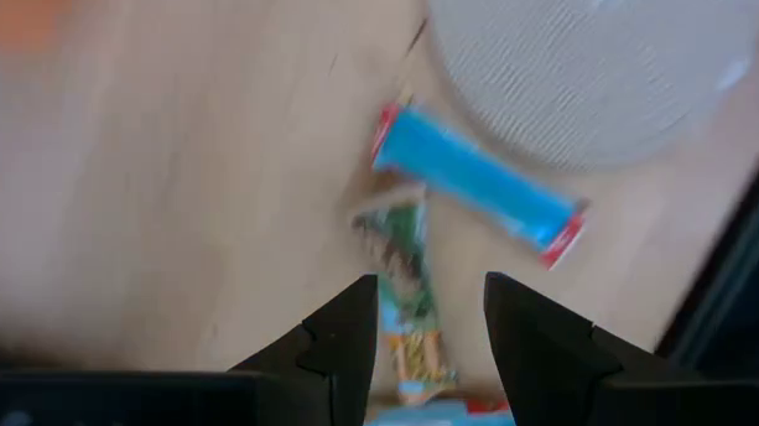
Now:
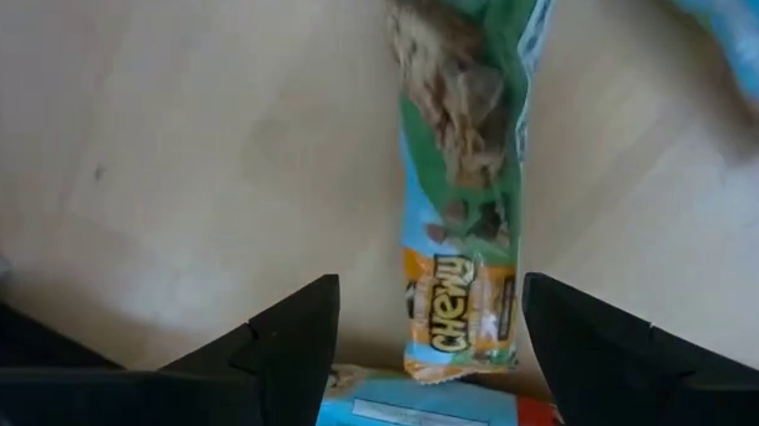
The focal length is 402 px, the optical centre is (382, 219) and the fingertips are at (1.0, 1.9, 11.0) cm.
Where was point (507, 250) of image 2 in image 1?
[433, 322]
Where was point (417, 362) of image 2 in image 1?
[406, 393]
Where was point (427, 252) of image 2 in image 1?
[394, 334]
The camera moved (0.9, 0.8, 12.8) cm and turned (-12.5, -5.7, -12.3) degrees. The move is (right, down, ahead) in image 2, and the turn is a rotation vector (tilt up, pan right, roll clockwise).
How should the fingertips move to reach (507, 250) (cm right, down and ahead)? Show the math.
Same point in image 1: (433, 322)
Lens distortion: small
With the camera's turn undone = (433, 322) rotated by (12.5, 5.7, 12.3) degrees = (458, 246)
Parallax in x = 458 - 507 = -49 px
Pixels from centre = 458 - 382 = 76 px
Depth = (focal length * move right - pixels from centre * move ahead) / parallax = (402 * 0.9 - 76 * 12.8) / (-49) = (361.8 - 972.8) / (-49) = -611 / (-49) = 12.5 cm
Right of the camera = (x - centre x) * depth / focal length = (507 - 382) * 12.5 / 402 = 3.9 cm
Down from the camera = (y - centre y) * depth / focal length = (250 - 219) * 12.5 / 402 = 1.0 cm
Offset = (right, down, depth) - fingertips = (3.9, 1.0, 12.5) - (1.0, 1.9, 11.0) = (2.9, -0.9, 1.5) cm
Is that point where the fingertips would close? no
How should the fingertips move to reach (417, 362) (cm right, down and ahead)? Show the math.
Same point in image 1: (406, 393)
Lens distortion: small
With the camera's turn undone = (406, 393) rotated by (12.5, 5.7, 12.3) degrees = (417, 303)
Parallax in y = 303 - 362 = -59 px
Pixels from centre = 303 - 219 = 84 px
Depth = (focal length * move down - pixels from centre * move ahead) / parallax = (402 * 0.8 - 84 * 12.8) / (-59) = (321.6 - 1075.2) / (-59) = -753.6 / (-59) = 12.8 cm
Right of the camera = (x - centre x) * depth / focal length = (417 - 382) * 12.8 / 402 = 1.1 cm
Down from the camera = (y - centre y) * depth / focal length = (362 - 219) * 12.8 / 402 = 4.6 cm
Offset = (right, down, depth) - fingertips = (1.1, 4.6, 12.8) - (1.0, 1.9, 11.0) = (0.1, 2.7, 1.8) cm
Is that point where the fingertips would close? no
